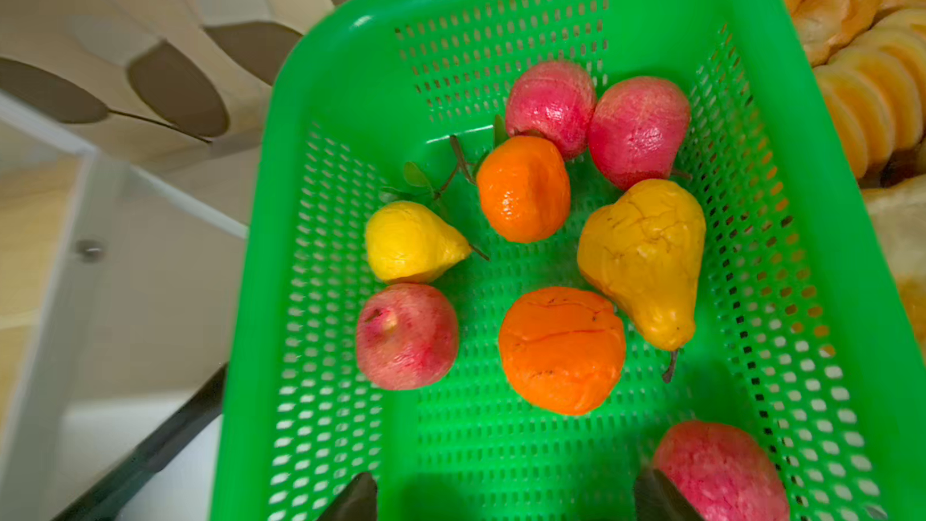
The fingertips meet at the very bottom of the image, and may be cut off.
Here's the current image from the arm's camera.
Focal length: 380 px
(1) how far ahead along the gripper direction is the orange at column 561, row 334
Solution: 9.5 cm.
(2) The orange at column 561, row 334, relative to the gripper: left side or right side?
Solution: Right.
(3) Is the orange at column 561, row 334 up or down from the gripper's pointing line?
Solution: Down.
